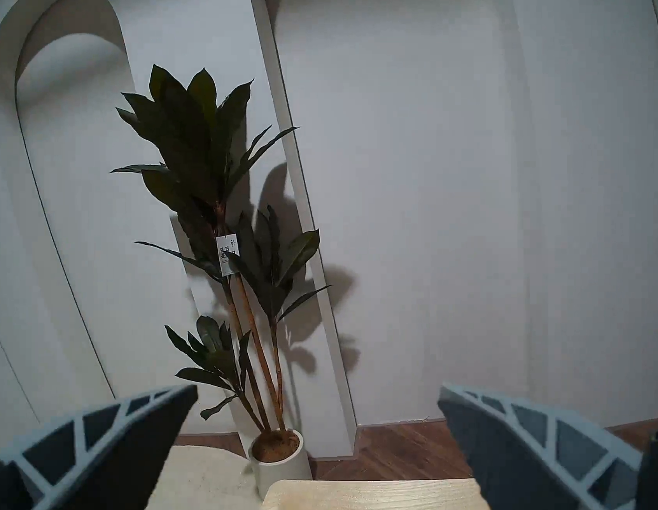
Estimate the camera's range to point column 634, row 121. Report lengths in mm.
1096
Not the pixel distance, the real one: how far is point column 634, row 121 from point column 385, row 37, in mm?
879
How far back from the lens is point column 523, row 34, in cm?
110.0
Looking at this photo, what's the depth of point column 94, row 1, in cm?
141.3
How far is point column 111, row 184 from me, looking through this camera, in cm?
160.5
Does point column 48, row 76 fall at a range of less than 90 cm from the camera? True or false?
False.
